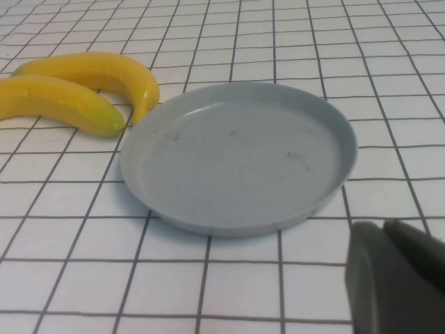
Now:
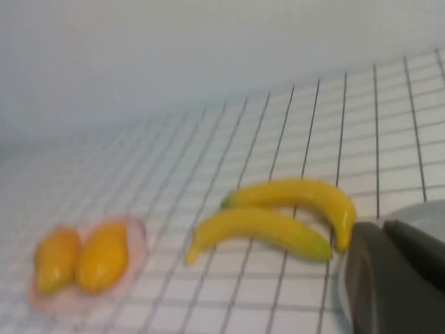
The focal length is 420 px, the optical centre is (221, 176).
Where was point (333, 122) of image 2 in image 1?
[157, 26]
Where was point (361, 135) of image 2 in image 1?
[182, 38]
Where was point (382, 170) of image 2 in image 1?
[195, 65]
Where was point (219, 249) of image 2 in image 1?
out of view
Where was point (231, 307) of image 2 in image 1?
out of view
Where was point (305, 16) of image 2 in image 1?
out of view
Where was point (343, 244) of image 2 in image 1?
[140, 120]
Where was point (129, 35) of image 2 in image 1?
out of view
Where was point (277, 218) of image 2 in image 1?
[67, 87]
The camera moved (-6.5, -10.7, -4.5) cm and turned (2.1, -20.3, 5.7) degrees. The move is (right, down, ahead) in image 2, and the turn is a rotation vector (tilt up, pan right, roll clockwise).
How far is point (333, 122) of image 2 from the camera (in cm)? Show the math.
Same point in image 1: (157, 26)
Lens distortion: small
Corrected for the turn = (157, 26) rotated by (-2.1, 20.3, -5.7) degrees = (293, 42)
Shift in y = 42 - 122 = -80 px
Pixels from centre = 42 - 176 = -134 px
Depth = (focal length * move down - pixels from centre * move ahead) / shift = (420 * (-10.7) - (-134) * (-4.5)) / (-80) = (-4494 - 603) / (-80) = -5097 / (-80) = 63.7 cm
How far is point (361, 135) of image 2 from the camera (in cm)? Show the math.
Same point in image 1: (182, 38)
Lens distortion: small
Corrected for the turn = (182, 38) rotated by (-2.1, 20.3, -5.7) degrees = (320, 49)
Shift in y = 49 - 135 = -86 px
Pixels from centre = 49 - 176 = -127 px
Depth = (focal length * move down - pixels from centre * move ahead) / shift = (420 * (-10.7) - (-127) * (-4.5)) / (-86) = (-4494 - 571.5) / (-86) = -5065.5 / (-86) = 58.9 cm
